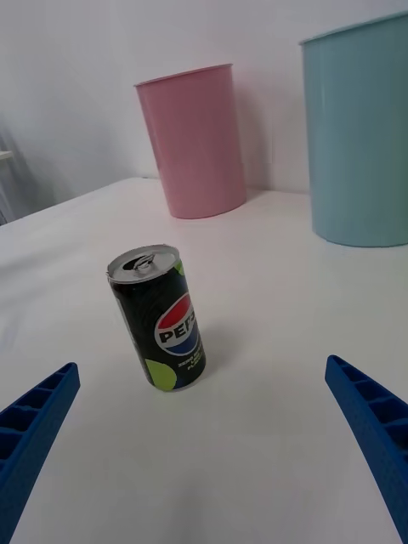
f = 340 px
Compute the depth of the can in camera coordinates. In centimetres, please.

Roughly 22.3 cm

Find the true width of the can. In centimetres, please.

Roughly 4.9 cm

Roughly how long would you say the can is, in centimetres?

Roughly 11.2 cm

